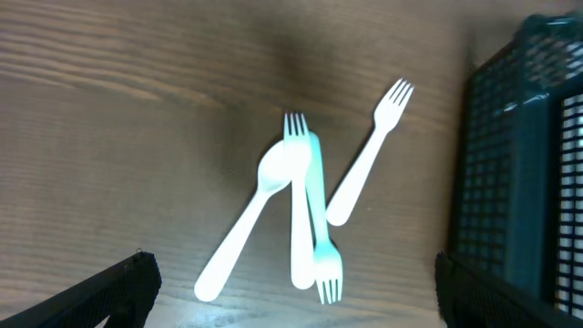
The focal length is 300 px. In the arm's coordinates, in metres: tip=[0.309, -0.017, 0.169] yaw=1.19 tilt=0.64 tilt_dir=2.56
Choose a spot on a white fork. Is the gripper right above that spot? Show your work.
White fork: at (392, 105)
Spot straight below the gripper: (262, 234)
Error right in the picture ≈ 0.130 m
Error up in the picture ≈ 0.131 m
Picture right, in the arm's axes = (cos(yaw), sin(yaw)) = (cos(1.19), sin(1.19)) = (0.372, 0.928)
Picture up, in the arm's axes = (-sin(yaw), cos(yaw)) = (-0.928, 0.372)
Move = error right · picture right + error up · picture up = 0.130 · (0.372, 0.928) + 0.131 · (-0.928, 0.372) = (-0.073, 0.169) m
Goal = tip + move = (0.309, -0.017) + (-0.073, 0.169) = (0.236, 0.152) m
Distance to move = √((-0.073)² + 0.169²) = 0.184 m
Lined up (within 0.02 m)? 0.184 ≥ 0.02, so no
